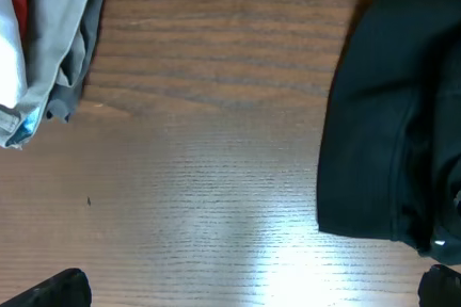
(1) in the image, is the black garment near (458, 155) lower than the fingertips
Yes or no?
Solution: No.
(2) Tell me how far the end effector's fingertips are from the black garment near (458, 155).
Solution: The black garment near (458, 155) lies roughly 199 mm from the fingertips.
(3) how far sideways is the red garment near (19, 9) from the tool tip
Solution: Seen from the wrist camera, the red garment near (19, 9) is offset from the fingertips by 140 mm to the left.
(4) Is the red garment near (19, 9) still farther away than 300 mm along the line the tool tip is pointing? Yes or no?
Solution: No.
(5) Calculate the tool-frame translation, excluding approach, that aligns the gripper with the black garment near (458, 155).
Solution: The alignment correction needed for the black garment near (458, 155) in the gripper frame is 138 mm to the right and 26 mm down.
